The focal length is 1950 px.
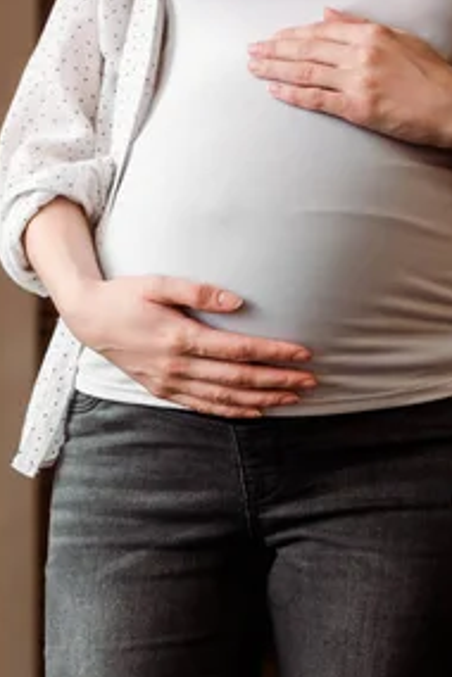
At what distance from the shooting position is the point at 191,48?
1.32 metres

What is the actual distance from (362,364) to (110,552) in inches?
7.9

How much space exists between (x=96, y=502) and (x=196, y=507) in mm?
75

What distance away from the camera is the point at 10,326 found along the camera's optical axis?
3341 millimetres

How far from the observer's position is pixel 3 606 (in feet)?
11.0

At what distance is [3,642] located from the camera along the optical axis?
3.36 meters

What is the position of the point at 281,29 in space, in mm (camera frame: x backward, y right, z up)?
(-1272, 37, 202)

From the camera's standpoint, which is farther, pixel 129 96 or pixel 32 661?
pixel 32 661

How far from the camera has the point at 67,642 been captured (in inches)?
49.8

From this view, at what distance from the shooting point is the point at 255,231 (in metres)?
1.25

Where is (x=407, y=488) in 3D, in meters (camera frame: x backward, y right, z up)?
(-1.22, 0.11, -0.09)

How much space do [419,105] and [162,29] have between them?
8.9 inches

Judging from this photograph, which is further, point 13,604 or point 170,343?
point 13,604

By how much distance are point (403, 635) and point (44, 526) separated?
2413mm

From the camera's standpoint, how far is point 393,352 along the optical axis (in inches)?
48.9

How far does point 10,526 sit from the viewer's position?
11.0 feet

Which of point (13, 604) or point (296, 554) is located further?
point (13, 604)

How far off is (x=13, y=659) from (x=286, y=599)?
87.6 inches

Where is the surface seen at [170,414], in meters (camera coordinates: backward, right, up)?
(-1.25, -0.04, -0.05)

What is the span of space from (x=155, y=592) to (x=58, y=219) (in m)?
0.27

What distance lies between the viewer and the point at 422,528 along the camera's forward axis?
122 cm
